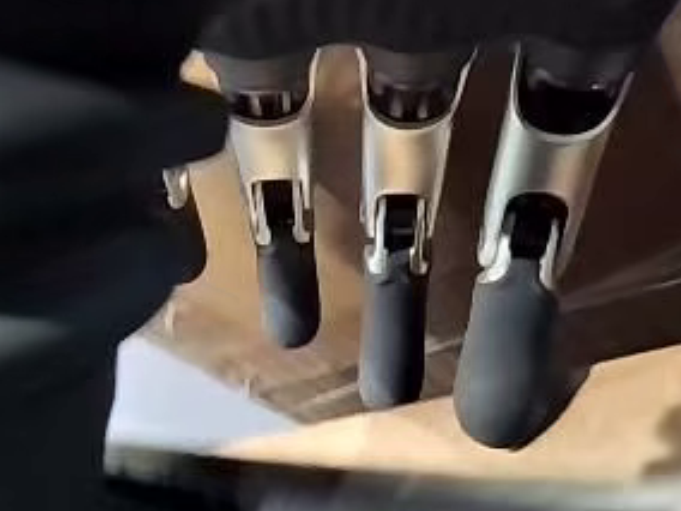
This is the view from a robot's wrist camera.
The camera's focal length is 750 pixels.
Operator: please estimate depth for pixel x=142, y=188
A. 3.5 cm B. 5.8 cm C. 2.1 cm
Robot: B
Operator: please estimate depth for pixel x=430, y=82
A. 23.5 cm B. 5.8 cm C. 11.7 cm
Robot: C
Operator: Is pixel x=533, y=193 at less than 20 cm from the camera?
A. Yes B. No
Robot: A
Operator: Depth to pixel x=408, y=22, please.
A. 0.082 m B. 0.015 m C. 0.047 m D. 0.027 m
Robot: A
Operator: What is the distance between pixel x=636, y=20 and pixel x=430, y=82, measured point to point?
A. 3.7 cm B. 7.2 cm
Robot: A
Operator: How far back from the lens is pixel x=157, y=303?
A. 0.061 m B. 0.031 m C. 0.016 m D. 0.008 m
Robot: A
